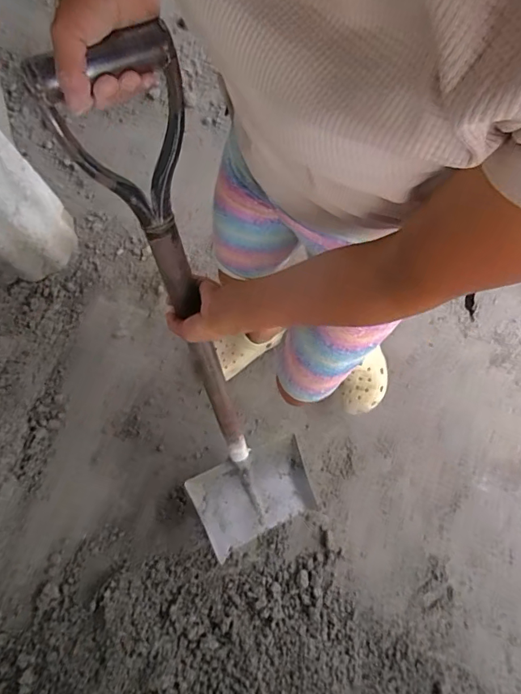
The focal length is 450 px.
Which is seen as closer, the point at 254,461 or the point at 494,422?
the point at 254,461

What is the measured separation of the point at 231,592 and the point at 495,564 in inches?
23.66

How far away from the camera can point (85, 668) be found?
954mm

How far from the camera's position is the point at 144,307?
1.185 metres

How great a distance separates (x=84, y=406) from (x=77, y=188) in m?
0.633

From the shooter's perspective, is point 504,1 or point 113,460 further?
point 113,460

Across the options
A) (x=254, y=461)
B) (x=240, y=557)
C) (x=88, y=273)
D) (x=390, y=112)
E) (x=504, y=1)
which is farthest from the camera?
(x=88, y=273)

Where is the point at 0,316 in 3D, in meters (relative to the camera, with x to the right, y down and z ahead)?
(-0.646, -0.075, 1.074)

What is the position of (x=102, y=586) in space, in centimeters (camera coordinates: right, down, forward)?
(-35.5, 52.9, 101.7)

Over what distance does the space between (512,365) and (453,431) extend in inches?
9.41

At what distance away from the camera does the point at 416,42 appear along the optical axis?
14.7 cm

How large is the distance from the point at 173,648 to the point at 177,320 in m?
0.807

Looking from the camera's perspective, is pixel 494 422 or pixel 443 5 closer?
pixel 443 5

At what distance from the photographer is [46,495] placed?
1.079 m

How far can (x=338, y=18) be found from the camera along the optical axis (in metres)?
0.158

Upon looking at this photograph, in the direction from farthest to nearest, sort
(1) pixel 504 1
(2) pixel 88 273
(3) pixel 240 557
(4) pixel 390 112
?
(2) pixel 88 273, (3) pixel 240 557, (4) pixel 390 112, (1) pixel 504 1

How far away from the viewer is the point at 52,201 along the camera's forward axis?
3.422 ft

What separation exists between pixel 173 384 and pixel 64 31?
90.9 centimetres

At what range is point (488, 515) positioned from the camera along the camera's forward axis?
3.684 feet

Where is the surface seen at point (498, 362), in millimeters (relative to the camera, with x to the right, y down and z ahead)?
(602, 37, 1211)

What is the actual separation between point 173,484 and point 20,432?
0.386m

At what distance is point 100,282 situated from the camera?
3.901 ft

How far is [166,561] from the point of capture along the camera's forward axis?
3.484 feet
